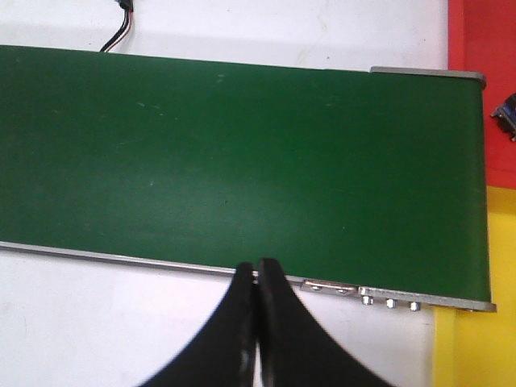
the move, not forward, that aims the claw at the red tray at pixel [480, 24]? Use inches.
=> Go 8.0in right and 3.1in up.
In the direction the gripper is pointing, how far off is the red tray? Use inches.
=> I'd say 12.0in.
